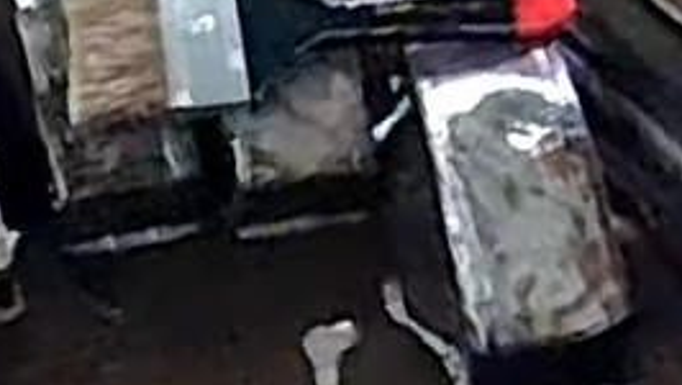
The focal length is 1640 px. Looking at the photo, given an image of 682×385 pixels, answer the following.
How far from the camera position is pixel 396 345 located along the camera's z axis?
644 mm

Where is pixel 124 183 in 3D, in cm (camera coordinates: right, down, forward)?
(-8.4, -0.3, 63.7)

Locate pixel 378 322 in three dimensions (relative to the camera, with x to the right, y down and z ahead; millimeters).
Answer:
(15, 51, 650)

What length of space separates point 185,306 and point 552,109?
162 millimetres

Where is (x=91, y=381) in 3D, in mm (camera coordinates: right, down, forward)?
(-95, 72, 621)

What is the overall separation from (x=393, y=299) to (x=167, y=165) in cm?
10.4

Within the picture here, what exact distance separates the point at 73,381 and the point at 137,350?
0.090ft

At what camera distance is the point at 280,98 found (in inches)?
25.34

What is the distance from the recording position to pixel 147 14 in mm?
631

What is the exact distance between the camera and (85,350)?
24.75 inches

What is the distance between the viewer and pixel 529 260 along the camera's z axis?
1.994 feet

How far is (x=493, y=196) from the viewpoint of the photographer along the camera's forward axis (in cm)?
61.8

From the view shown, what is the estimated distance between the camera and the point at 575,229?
0.612 m

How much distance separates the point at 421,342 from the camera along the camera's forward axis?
0.646 meters

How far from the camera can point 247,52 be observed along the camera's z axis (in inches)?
25.22

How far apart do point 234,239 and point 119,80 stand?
0.279 ft

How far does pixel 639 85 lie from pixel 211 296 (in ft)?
0.685

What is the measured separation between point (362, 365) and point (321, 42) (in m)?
0.128
